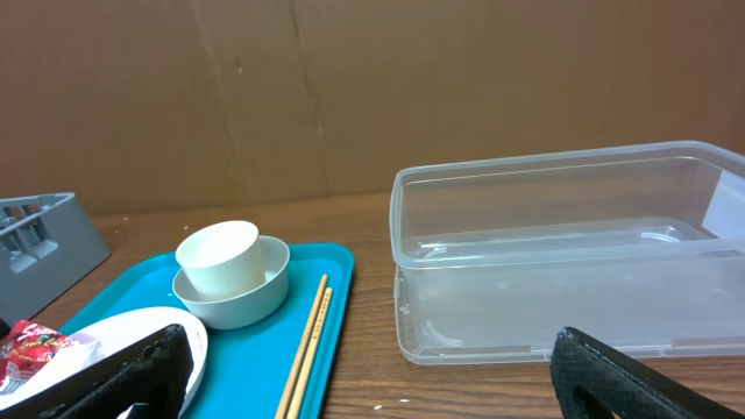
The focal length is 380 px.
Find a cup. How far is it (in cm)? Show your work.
Location: (218, 254)
Edge pixels: (182, 270), (260, 251)
Size in pixels = √((260 - 182)² + (270 - 251)²) = 80 px
True size ≈ 7.2 cm
Depth = focal length × true size / size in pixels = 380 × 7.2 / 80 = 34.2 cm
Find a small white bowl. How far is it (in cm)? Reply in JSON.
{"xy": [236, 312], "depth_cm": 36.2}
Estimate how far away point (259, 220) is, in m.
0.615
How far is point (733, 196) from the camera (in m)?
0.342
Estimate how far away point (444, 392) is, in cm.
28.9
